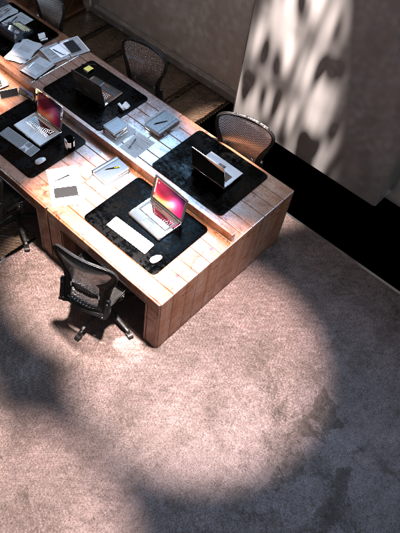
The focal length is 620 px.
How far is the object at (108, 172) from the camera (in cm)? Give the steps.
Edge pixels: (97, 178), (124, 163)
Real size ≈ 28.2 cm
Size in pixels = √((124 − 97)² + (178 − 163)²) = 31 px
Depth = focal length × real size / size in pixels = 620 × 28.2 / 31 = 564.0 cm
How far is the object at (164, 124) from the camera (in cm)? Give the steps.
Edge pixels: (150, 133), (172, 114)
Real size ≈ 27.8 cm
Size in pixels = √((172 − 150)² + (133 − 114)²) = 29 px
Depth = focal length × real size / size in pixels = 620 × 27.8 / 29 = 594.3 cm
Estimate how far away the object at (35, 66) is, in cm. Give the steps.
Edge pixels: (20, 69), (54, 64)
Real size ≈ 35.4 cm
Size in pixels = √((54 − 20)² + (69 − 64)²) = 34 px
Depth = focal length × real size / size in pixels = 620 × 35.4 / 34 = 645.5 cm
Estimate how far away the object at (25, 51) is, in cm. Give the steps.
Edge pixels: (5, 59), (41, 44)
Real size ≈ 40.8 cm
Size in pixels = √((41 − 5)² + (59 − 44)²) = 39 px
Depth = focal length × real size / size in pixels = 620 × 40.8 / 39 = 648.6 cm
